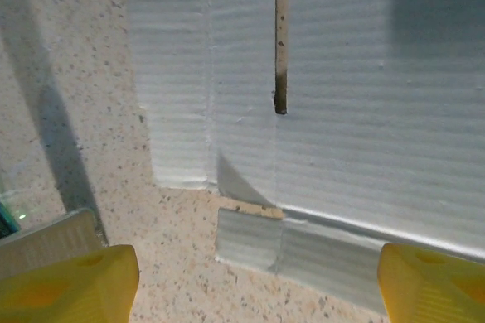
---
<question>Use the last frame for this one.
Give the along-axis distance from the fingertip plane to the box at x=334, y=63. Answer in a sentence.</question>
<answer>Measured along the approach axis, the fingertips are short of the box at x=334, y=63 by 47 millimeters.</answer>
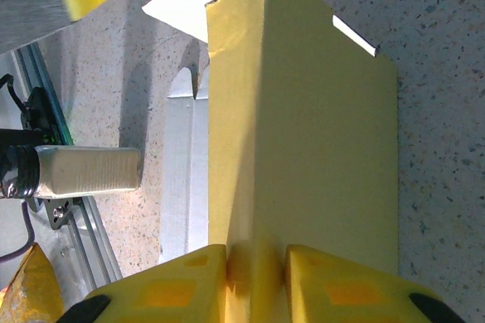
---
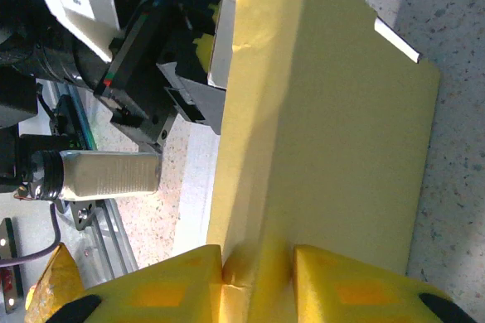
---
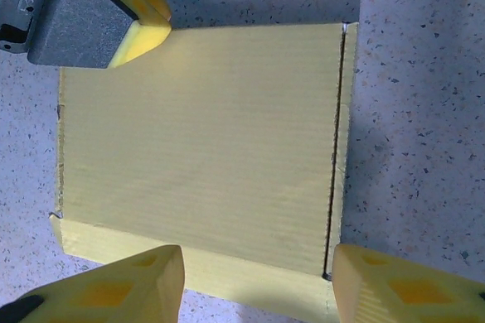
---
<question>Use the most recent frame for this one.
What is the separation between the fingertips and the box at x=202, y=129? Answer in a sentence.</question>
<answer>Distance from the claw tips to the box at x=202, y=129 is estimated at 108 millimeters.</answer>
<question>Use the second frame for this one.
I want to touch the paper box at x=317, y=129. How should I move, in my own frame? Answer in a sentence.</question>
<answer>Using the gripper's own axes, the move from the fingertips to the paper box at x=317, y=129 is 20 millimeters right, 28 millimeters up and 30 millimeters forward.</answer>
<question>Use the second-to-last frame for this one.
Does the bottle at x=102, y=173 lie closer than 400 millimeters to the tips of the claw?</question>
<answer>yes</answer>
